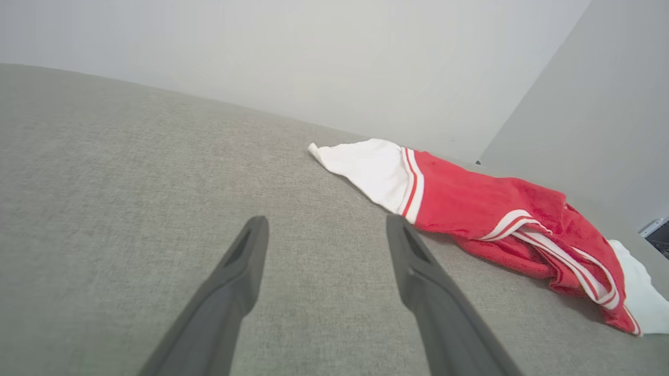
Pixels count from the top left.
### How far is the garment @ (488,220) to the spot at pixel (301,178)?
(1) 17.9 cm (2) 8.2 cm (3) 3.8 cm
1

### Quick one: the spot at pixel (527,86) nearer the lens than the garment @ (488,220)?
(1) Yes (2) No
2

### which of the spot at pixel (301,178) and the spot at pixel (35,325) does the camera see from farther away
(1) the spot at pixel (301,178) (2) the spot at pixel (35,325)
1

